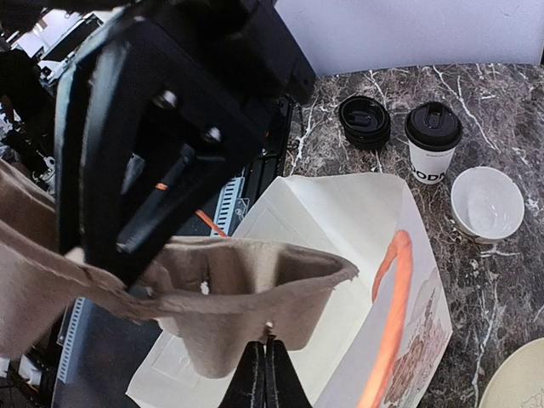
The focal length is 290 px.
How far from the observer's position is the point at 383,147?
1.663 ft

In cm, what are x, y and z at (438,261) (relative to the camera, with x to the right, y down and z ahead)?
(25.6, 8.3, 37.1)

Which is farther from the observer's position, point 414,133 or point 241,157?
point 414,133

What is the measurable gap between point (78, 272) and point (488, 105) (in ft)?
2.248

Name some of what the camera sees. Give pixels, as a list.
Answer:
- carrier [230, 290]
- bag [340, 217]

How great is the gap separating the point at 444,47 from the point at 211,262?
74.8 centimetres

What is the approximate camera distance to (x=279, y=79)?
3.46 inches

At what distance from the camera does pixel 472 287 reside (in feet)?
1.084

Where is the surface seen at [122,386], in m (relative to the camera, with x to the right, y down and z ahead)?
(-0.272, 0.349, 0.440)

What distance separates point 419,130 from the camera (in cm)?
35.3

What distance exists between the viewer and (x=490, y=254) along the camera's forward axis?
34.0cm

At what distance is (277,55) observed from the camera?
0.084 m

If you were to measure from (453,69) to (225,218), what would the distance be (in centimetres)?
62.7

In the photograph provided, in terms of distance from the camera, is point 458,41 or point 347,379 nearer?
point 347,379

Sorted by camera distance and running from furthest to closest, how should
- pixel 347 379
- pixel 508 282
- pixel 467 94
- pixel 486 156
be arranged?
1. pixel 467 94
2. pixel 486 156
3. pixel 508 282
4. pixel 347 379

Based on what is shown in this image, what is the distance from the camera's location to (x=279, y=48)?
0.083 meters

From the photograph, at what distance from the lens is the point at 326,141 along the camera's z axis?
563 mm

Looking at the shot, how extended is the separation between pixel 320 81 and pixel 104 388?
85.4cm
